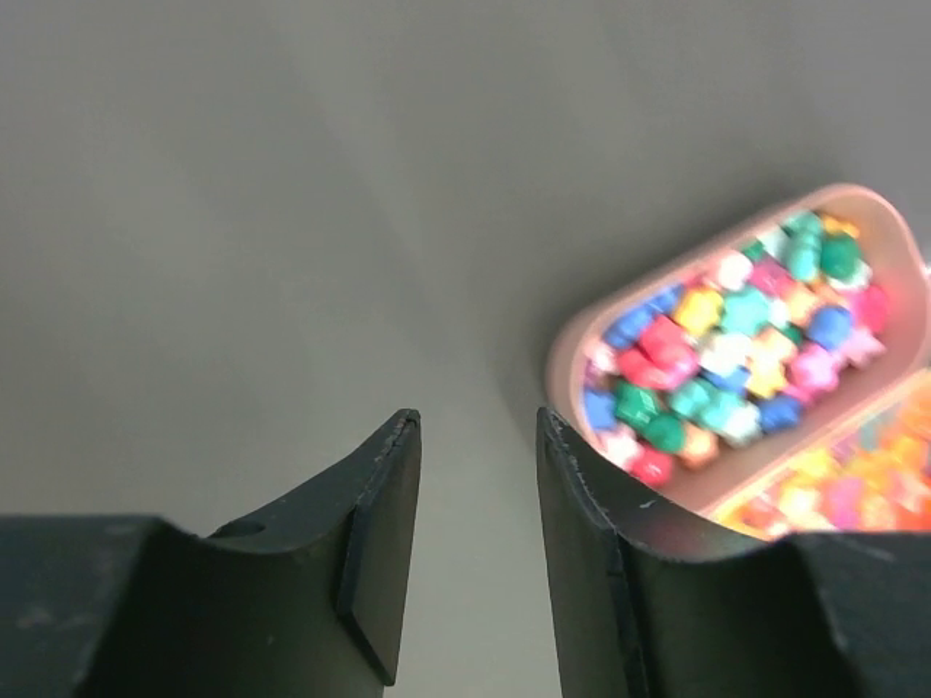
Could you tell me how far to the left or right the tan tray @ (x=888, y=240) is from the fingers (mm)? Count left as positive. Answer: -204
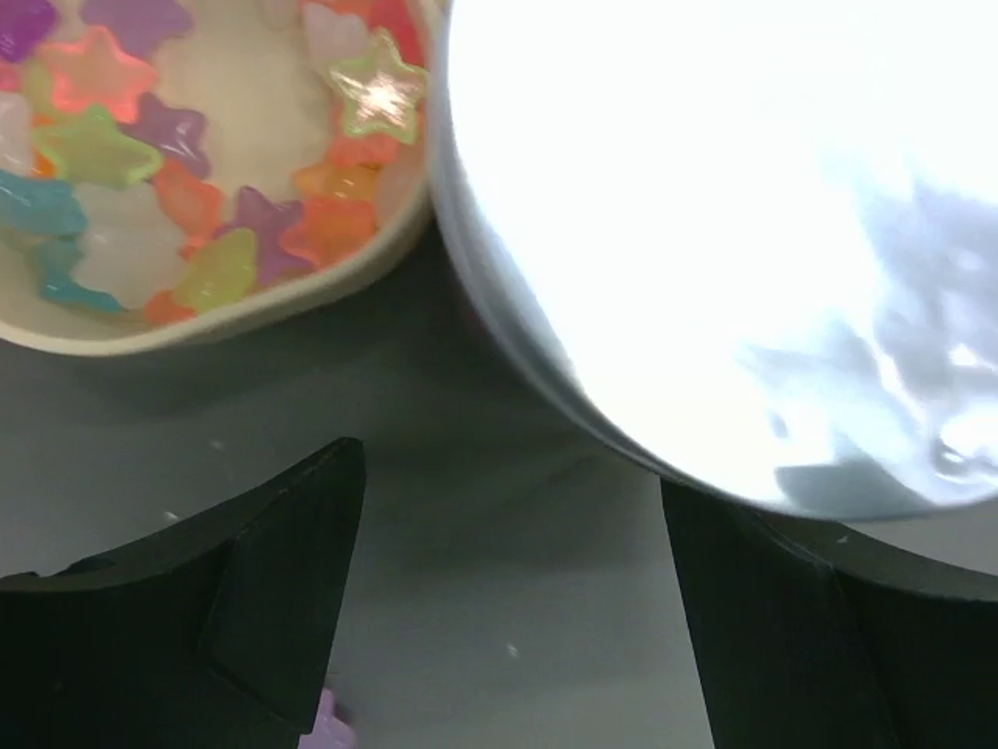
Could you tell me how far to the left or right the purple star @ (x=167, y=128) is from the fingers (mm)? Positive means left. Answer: +76
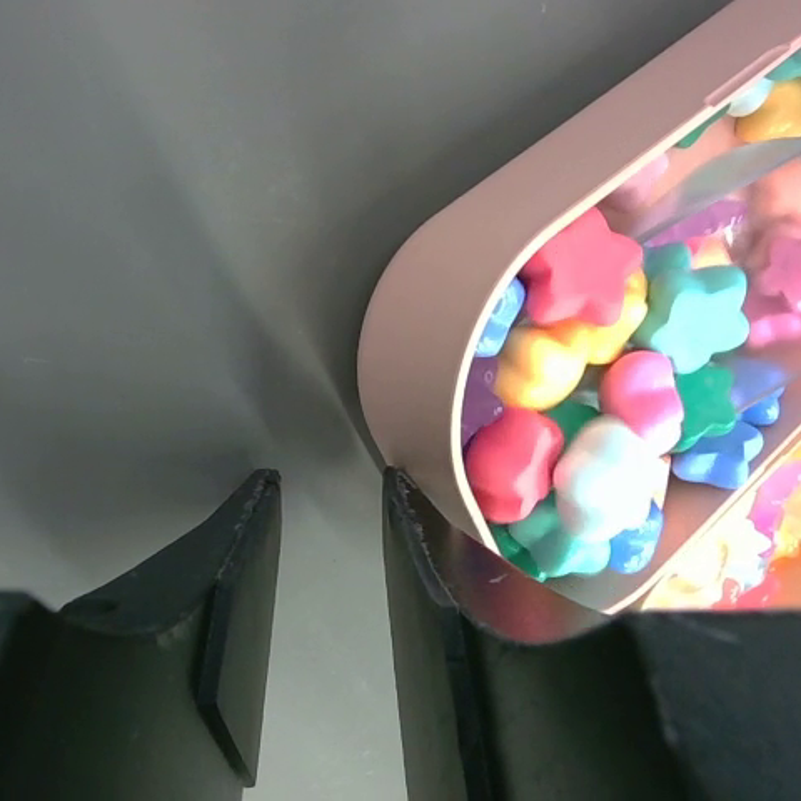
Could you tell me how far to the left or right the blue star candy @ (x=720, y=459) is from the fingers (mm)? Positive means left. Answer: -101
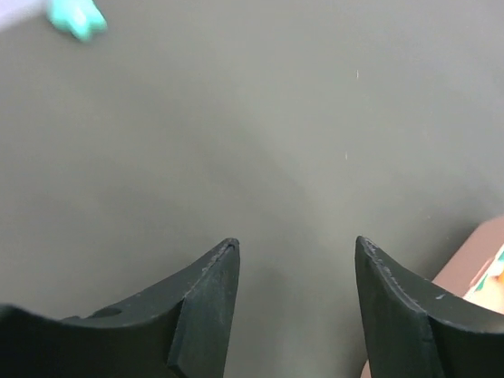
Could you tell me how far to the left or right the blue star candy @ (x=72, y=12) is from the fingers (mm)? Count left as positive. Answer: +107
